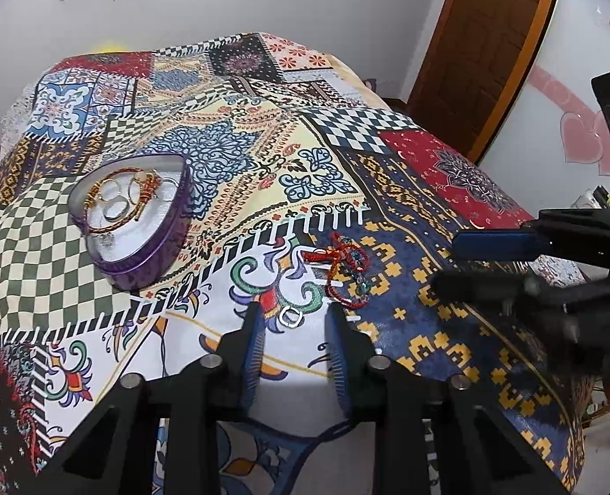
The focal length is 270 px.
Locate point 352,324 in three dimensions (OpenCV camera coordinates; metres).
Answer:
(0.022, 0.036, 0.123)

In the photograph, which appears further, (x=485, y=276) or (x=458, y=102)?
(x=458, y=102)

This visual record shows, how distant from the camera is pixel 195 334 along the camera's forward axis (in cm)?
11.4

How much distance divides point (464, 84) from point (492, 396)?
1.94m

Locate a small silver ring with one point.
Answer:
(290, 316)

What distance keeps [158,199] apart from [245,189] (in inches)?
2.45

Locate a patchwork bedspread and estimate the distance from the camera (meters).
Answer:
(252,171), 0.196 meters

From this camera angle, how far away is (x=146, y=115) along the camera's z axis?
0.34 metres

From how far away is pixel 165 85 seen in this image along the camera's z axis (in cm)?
41.5

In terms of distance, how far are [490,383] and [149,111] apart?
0.51 m

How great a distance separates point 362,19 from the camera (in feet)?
3.91

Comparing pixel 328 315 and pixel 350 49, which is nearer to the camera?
pixel 328 315

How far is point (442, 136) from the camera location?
5.331ft

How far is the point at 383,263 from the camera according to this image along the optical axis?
0.14m

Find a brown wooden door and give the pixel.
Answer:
(485, 43)

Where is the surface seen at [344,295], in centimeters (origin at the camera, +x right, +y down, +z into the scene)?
(2.0, 2.4, 13.2)

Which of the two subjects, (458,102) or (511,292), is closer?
(511,292)

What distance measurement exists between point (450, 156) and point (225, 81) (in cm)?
34.1

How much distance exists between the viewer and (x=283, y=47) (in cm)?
53.2

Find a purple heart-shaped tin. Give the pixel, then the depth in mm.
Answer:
(137, 219), 146 mm

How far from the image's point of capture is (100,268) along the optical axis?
0.13 m
